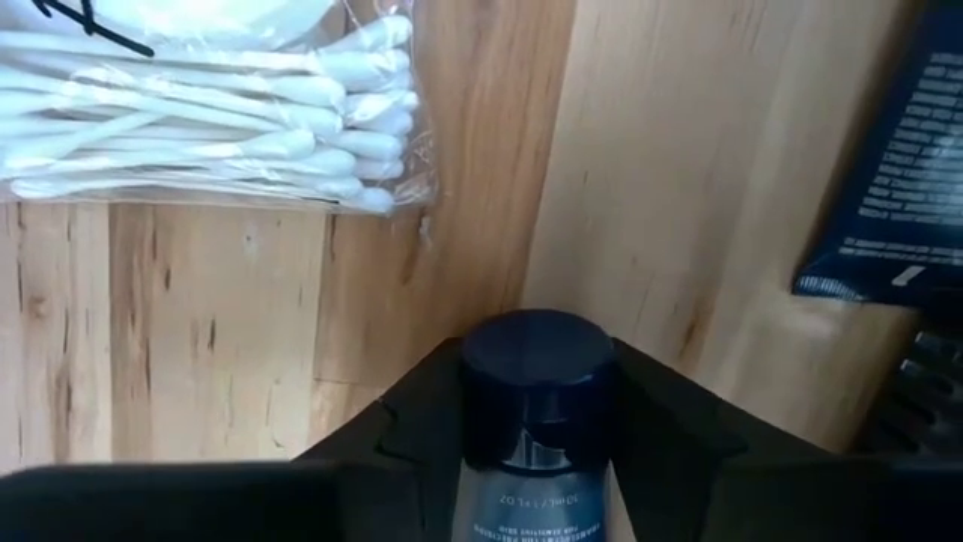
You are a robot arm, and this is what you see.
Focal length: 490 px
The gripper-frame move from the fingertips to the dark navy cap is 0.3 centimeters left, 1.1 centimeters up and 1.9 centimeters back.
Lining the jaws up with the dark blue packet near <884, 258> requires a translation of 6.9 centimeters right and 2.3 centimeters up.
